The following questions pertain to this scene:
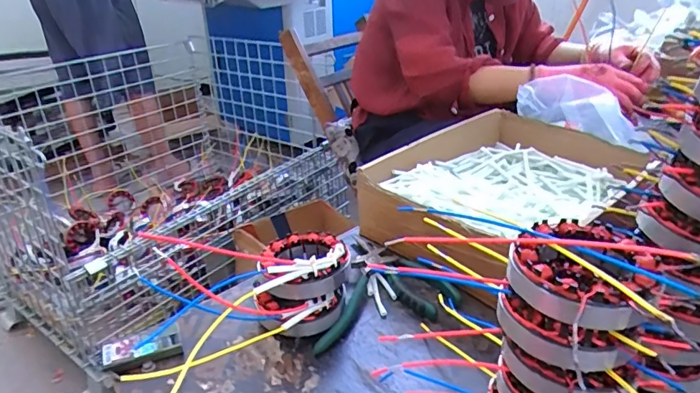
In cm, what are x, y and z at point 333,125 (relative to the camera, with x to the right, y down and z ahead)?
(-3.8, -16.0, 112.6)

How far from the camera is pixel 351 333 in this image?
471 millimetres

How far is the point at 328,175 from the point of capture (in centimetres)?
139.5

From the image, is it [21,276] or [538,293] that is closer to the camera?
[538,293]

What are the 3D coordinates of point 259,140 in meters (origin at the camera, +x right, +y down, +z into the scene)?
(-0.289, -0.179, 1.585)

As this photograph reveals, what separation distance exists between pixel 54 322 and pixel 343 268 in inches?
37.78

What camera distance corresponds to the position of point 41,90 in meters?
1.65

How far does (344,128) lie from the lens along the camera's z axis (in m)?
1.14

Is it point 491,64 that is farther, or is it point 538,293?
point 491,64

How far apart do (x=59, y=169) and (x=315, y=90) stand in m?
0.91

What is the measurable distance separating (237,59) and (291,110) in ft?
0.70

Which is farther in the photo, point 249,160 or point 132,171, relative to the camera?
point 132,171

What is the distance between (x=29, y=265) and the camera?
45.13 inches

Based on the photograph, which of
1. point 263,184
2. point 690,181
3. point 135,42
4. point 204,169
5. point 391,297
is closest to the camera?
point 690,181

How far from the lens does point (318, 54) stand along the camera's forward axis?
4.118 feet

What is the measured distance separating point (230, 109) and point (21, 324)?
0.85m

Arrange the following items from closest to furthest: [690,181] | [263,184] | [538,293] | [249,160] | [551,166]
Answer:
[538,293] < [690,181] < [551,166] < [263,184] < [249,160]

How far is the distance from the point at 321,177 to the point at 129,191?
0.63 m

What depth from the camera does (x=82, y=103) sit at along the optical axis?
1532mm

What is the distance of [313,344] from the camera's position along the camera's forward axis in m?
0.46

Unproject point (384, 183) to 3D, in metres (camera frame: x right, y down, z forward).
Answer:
(0.042, -0.016, 0.595)

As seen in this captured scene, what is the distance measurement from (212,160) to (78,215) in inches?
20.25

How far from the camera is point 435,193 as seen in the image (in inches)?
22.87
